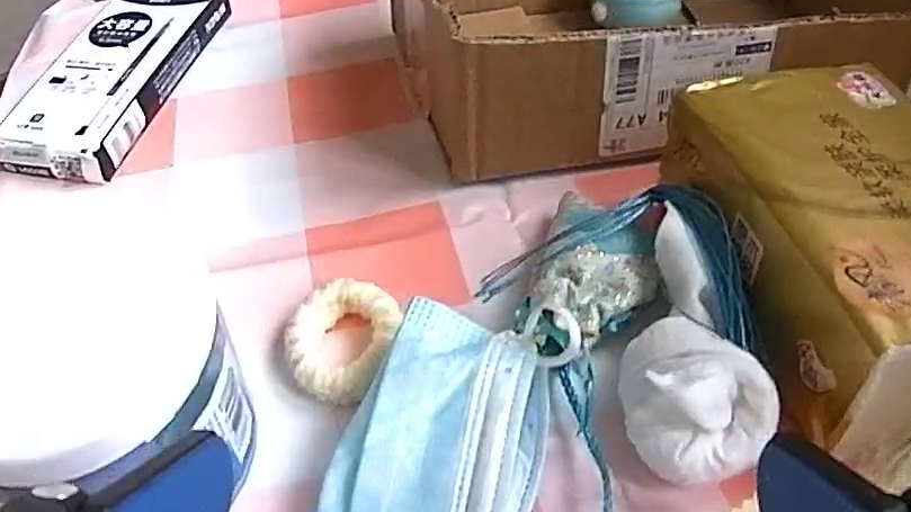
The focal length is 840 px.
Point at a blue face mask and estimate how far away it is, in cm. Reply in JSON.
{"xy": [432, 478], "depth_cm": 22.1}
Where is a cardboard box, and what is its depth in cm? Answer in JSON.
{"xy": [76, 123], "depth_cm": 35.3}
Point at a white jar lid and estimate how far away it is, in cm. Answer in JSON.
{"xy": [38, 367], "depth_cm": 19.5}
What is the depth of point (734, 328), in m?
0.26
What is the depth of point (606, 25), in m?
0.39
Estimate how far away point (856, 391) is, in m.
0.23
